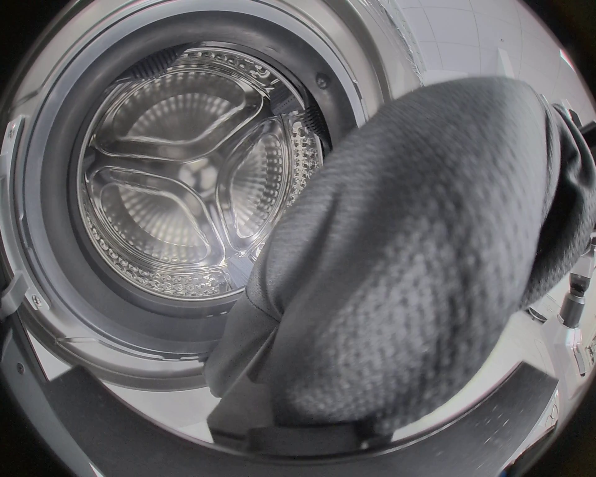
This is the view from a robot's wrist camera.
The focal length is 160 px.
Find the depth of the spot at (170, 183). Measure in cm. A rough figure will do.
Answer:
28 cm.
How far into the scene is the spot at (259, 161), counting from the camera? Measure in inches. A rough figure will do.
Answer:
Roughly 16 in.
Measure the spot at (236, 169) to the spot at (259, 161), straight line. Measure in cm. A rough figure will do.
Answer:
About 7 cm.
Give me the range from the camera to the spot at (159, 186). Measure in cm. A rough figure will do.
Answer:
The spot at (159, 186) sits about 27 cm away.
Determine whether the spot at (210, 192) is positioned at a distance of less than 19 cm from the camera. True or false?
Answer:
False
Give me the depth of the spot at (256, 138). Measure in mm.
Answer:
About 366 mm from the camera.
